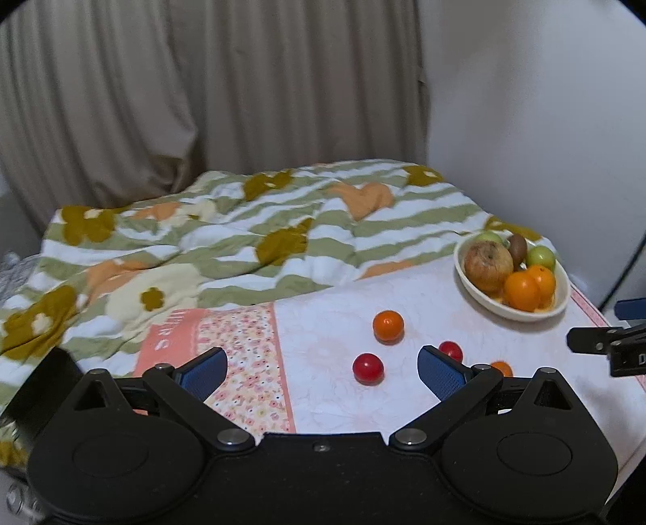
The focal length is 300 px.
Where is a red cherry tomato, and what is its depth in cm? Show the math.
Location: (366, 367)
Edge pixels: (352, 368), (383, 368)
Size in the image = 383 − 352 = 31 px
Physical size ≈ 3.3 cm
Depth = focal length × physical size / size in the image = 300 × 3.3 / 31 = 31.9 cm
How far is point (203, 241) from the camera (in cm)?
87.2
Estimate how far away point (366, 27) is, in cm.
102.5
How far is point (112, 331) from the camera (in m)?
0.619
